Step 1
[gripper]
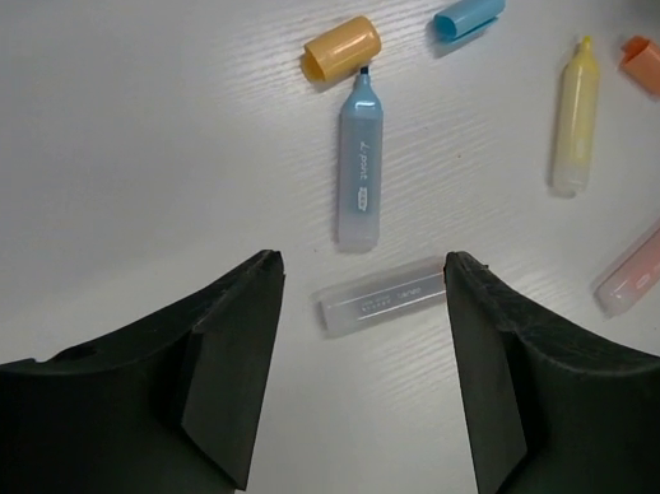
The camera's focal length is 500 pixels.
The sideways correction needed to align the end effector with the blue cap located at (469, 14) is 5.8cm right.
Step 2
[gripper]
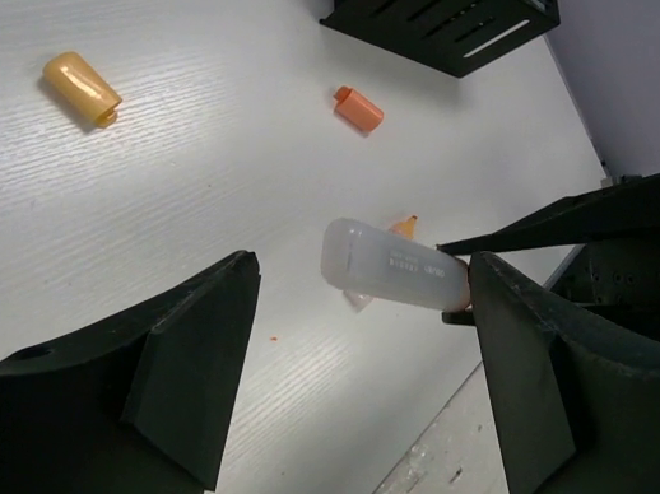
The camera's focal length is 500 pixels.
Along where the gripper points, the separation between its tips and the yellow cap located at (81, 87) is 15.4cm.
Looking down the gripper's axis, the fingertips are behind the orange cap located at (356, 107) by 25.3cm.
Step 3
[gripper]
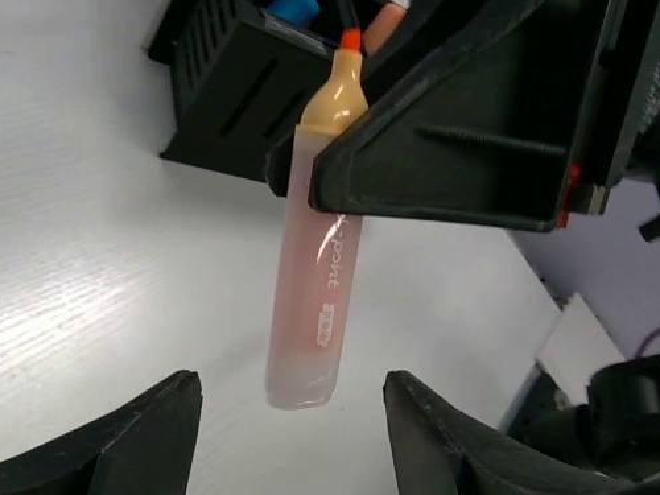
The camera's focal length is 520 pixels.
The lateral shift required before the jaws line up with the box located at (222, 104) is 5.2cm left.
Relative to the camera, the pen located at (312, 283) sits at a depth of 13.9cm.
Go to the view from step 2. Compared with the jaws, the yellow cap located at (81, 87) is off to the left.
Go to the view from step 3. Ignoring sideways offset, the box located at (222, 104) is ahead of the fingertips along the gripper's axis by 24.7cm.
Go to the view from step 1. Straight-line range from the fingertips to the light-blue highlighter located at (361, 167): 13.8cm.
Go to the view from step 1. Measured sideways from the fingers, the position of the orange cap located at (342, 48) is 1.5cm left.
